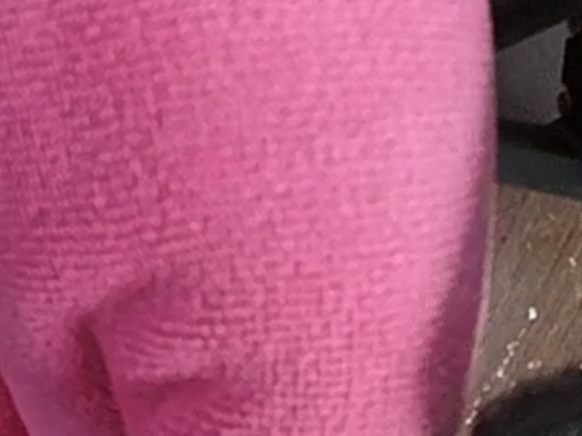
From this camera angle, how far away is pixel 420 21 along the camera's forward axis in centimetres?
5.6

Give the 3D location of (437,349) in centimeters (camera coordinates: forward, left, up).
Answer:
(6.3, -1.4, -1.3)

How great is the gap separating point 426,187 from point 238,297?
0.062 feet

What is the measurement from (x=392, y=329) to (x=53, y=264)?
30 millimetres

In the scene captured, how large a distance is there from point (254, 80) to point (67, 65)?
1.5 cm

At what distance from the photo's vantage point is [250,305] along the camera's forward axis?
5.6 centimetres

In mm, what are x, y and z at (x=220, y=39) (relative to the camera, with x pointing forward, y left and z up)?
(52, 6, 14)

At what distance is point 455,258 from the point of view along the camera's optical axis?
0.062 meters

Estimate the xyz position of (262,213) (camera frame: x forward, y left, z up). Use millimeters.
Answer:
(55, 2, 0)

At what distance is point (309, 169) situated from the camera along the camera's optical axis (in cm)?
5.5

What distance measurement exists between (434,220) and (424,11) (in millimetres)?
18

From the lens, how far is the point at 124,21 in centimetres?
5.1

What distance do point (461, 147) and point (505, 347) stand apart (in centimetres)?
12.8

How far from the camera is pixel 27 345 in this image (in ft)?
0.204

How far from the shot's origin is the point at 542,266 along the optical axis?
18.1cm

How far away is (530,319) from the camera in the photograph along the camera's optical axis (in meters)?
0.180

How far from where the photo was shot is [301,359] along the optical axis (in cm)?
5.8
